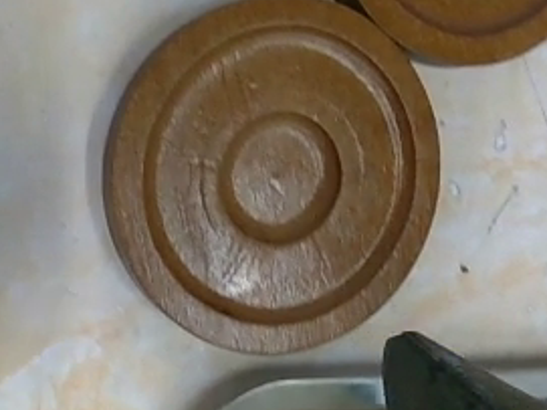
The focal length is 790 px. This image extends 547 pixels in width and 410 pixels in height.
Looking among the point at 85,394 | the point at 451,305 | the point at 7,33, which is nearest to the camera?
the point at 7,33

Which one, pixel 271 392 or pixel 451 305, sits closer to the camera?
pixel 271 392

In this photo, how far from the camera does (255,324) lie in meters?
0.244

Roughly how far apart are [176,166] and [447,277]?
0.360 feet

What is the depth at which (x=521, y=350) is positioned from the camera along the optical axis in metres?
0.303

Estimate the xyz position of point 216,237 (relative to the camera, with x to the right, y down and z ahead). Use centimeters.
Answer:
(-1.7, 1.0, 23.8)

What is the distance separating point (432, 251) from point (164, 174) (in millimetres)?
103

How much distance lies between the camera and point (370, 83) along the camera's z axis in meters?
0.253

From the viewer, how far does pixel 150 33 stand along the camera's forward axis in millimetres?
231

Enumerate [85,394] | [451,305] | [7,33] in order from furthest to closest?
[451,305]
[85,394]
[7,33]

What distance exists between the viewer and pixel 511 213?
0.293 metres

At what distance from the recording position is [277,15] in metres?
0.236

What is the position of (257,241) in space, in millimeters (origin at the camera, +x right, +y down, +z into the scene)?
(-5, 11, 245)

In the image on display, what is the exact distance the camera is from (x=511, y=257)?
0.296 metres

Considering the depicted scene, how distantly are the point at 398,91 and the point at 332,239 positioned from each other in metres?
0.050

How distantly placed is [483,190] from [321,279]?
0.072 metres

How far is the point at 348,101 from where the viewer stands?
0.822 ft

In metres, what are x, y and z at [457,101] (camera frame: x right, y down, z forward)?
(0.060, -0.034, 0.279)

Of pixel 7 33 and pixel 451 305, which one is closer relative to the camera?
pixel 7 33

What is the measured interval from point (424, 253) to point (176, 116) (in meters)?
0.104

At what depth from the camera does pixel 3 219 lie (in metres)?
0.217

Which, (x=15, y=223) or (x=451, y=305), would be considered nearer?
(x=15, y=223)

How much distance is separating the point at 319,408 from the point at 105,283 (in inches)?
3.23
